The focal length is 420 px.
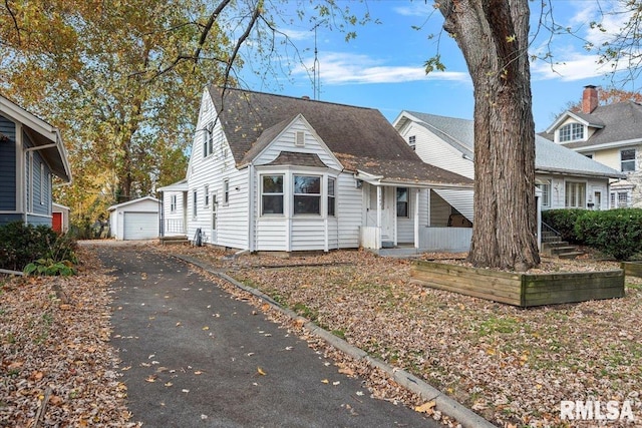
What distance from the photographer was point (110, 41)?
20031mm

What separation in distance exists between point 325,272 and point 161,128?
65.5 feet

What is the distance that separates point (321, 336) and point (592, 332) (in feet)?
11.0

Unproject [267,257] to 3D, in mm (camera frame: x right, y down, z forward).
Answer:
(-1742, 1400, 13562)

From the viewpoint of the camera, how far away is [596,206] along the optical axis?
22359 millimetres

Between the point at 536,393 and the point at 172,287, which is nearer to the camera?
the point at 536,393

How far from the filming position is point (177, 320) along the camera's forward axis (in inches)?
241

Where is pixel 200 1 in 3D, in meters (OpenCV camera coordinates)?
(-2.72, -4.78, 9.40)

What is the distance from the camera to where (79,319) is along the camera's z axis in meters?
5.78

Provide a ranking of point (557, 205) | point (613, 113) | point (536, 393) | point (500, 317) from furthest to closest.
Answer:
point (613, 113), point (557, 205), point (500, 317), point (536, 393)

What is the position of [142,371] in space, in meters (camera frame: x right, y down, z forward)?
(-1.76, 1.56, 4.14)

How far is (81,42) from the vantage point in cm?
2133

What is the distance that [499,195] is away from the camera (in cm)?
788

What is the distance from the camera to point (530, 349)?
4.54 metres

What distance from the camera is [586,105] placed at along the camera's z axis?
28438 millimetres

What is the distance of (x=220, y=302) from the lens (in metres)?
7.31

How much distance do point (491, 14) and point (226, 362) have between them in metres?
5.98

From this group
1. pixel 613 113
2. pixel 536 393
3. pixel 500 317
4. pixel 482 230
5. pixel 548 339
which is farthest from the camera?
pixel 613 113

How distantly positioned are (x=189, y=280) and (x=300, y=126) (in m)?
7.03

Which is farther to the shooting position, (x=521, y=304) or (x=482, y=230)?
(x=482, y=230)

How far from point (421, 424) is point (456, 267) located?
4.46 meters

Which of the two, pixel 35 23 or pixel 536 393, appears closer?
pixel 536 393

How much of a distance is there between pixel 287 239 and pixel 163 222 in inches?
495
